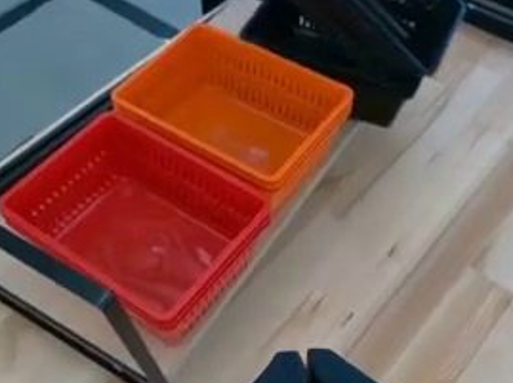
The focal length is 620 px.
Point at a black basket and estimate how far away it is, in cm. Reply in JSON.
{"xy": [279, 29], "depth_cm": 55.2}
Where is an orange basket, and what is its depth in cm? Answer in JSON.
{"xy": [220, 94], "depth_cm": 55.9}
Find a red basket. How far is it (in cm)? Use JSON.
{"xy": [126, 206], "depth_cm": 49.2}
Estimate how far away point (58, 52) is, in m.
2.01
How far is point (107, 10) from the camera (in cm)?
214.0
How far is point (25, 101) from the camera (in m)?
1.88
